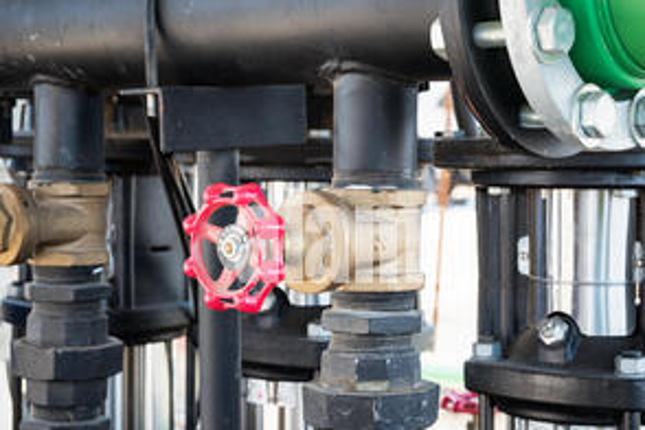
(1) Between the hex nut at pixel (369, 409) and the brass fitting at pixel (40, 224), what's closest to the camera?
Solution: the hex nut
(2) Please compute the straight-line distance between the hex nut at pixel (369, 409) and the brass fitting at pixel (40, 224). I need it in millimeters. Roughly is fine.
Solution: 281 mm
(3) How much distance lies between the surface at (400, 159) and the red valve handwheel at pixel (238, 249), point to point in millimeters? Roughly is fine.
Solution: 111 mm
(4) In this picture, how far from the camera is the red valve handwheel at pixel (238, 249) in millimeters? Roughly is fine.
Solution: 982 mm
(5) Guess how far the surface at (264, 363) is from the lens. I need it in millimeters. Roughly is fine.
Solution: 1348 mm
